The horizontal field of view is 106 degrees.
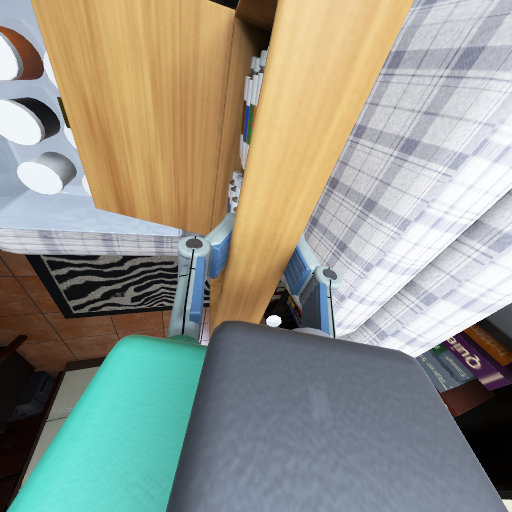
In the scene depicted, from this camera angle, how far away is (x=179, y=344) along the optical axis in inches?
1.64

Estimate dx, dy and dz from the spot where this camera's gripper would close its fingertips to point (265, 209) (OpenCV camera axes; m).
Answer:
(0.001, -0.013, -0.037)

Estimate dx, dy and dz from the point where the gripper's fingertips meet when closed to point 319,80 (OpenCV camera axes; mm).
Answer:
(17, -48, -65)

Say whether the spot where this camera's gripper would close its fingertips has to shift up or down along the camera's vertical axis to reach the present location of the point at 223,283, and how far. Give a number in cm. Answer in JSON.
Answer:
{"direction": "down", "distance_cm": 2.7}

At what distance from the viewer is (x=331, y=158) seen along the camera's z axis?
3.12 inches

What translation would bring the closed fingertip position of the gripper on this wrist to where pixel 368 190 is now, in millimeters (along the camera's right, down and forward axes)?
(103, -53, 52)

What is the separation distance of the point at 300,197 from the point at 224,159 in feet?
0.590

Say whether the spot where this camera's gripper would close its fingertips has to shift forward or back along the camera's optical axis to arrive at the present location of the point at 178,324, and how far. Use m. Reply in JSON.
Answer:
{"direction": "back", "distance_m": 0.061}

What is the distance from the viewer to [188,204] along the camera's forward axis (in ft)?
0.911

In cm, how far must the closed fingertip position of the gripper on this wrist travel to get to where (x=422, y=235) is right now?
13.9

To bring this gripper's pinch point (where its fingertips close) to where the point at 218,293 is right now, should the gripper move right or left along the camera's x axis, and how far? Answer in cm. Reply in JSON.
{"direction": "left", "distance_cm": 4.8}

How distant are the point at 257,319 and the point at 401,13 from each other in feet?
0.538

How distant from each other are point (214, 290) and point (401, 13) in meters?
0.224

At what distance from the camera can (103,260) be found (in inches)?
39.44

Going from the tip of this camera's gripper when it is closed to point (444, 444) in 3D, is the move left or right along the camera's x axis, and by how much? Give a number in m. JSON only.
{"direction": "right", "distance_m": 0.017}

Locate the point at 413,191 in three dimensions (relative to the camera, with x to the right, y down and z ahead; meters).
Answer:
(0.124, -0.051, 0.150)

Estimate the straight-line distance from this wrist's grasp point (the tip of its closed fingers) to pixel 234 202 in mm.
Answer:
97

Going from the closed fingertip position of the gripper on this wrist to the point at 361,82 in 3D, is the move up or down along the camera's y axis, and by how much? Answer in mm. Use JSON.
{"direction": "up", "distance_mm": 49}

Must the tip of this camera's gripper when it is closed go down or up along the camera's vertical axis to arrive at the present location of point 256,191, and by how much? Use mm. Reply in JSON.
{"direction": "up", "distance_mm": 19}

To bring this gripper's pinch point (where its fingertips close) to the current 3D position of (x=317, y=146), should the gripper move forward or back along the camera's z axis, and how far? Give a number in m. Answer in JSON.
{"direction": "back", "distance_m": 0.052}
